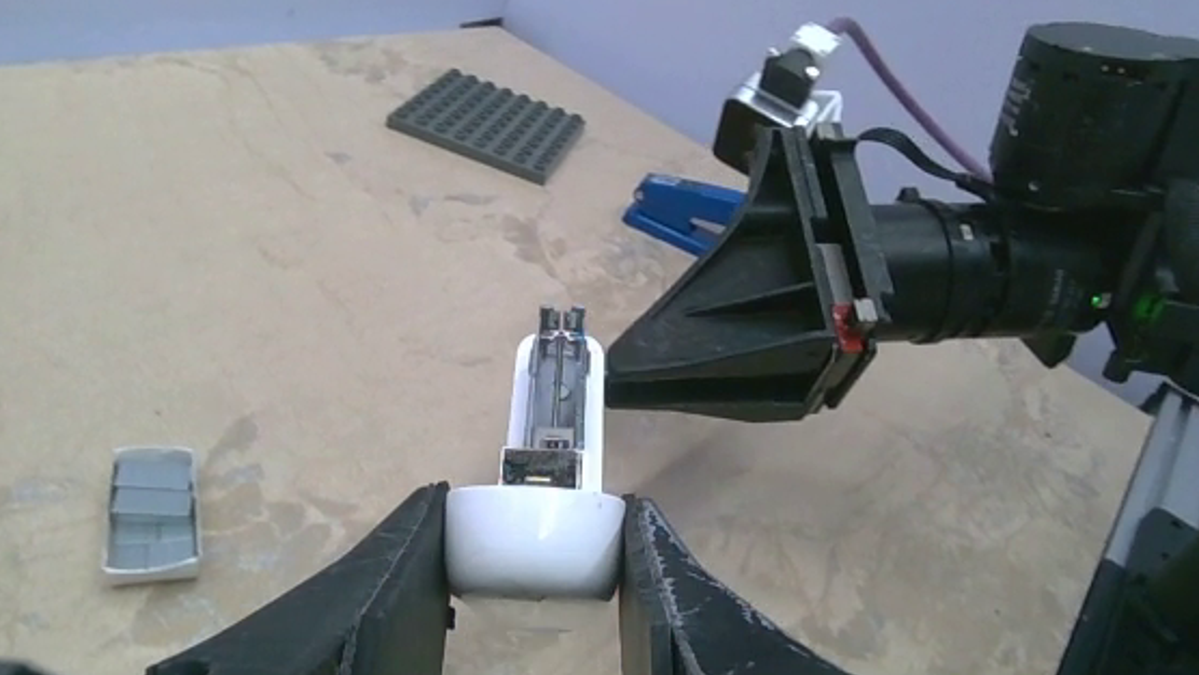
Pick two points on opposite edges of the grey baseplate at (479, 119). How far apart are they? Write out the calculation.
Physical size ≈ 12.6 cm
Edge pixels: (414, 95), (565, 152)
Size in pixels = √((565 − 414)² + (152 − 95)²) = 161 px
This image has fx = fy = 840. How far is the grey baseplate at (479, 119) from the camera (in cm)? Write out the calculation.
Depth = focal length × physical size / size in pixels = 840 × 12.6 / 161 = 65.7 cm
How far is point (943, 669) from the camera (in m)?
0.38
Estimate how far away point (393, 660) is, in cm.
9.7
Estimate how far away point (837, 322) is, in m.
0.29
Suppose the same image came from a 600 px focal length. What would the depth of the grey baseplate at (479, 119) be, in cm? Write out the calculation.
Depth = focal length × physical size / size in pixels = 600 × 12.6 / 161 = 47.0 cm
